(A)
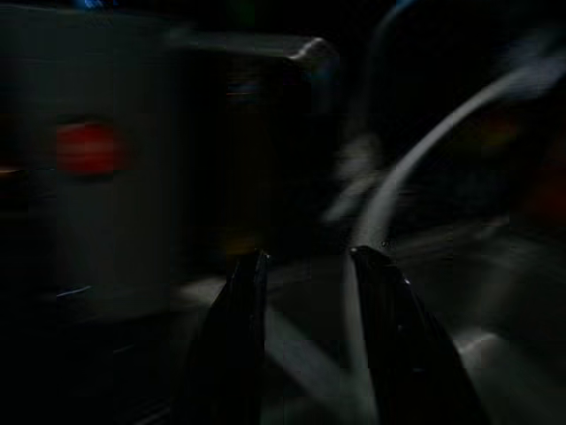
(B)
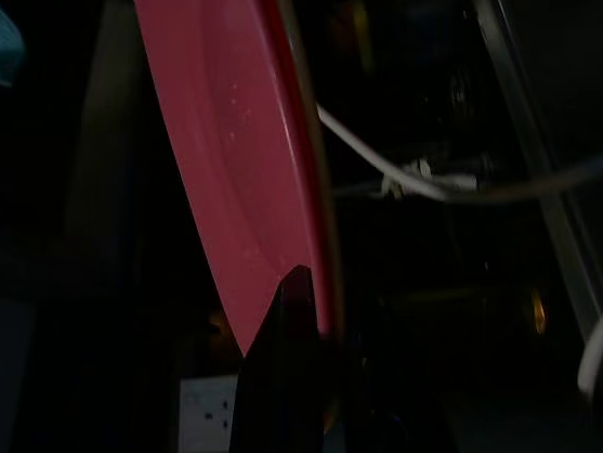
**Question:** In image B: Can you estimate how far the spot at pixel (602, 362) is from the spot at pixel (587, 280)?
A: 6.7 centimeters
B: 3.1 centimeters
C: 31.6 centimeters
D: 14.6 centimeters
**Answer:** A

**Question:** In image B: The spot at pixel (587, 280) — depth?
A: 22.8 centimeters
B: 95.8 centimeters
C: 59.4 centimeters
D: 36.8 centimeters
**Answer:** D

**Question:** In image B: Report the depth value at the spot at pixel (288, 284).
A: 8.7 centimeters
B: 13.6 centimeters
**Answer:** A

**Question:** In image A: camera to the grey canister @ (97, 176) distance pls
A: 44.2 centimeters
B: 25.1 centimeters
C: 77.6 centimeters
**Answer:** B

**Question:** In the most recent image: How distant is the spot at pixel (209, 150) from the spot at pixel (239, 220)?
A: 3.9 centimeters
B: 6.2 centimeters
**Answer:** A

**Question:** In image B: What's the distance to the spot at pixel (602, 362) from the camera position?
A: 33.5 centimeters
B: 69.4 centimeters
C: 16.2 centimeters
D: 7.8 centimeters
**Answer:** A

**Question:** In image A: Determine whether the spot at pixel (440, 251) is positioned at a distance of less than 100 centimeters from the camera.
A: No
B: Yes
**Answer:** B

